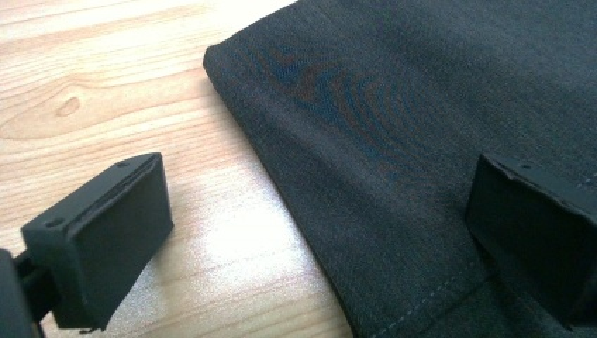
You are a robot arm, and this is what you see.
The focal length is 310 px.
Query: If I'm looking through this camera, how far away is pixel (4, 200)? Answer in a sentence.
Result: Along the camera's viewing axis, pixel (4, 200) is 9.8 centimetres out.
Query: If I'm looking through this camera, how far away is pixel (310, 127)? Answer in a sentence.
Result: Along the camera's viewing axis, pixel (310, 127) is 9.6 centimetres out.
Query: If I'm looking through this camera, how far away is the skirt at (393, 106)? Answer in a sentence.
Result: Along the camera's viewing axis, the skirt at (393, 106) is 10.0 centimetres out.
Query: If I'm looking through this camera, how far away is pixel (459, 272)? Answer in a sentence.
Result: Along the camera's viewing axis, pixel (459, 272) is 7.8 centimetres out.
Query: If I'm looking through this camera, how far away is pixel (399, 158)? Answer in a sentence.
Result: Along the camera's viewing axis, pixel (399, 158) is 9.3 centimetres out.
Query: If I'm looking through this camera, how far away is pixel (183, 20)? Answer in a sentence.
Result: Along the camera's viewing axis, pixel (183, 20) is 13.2 centimetres out.
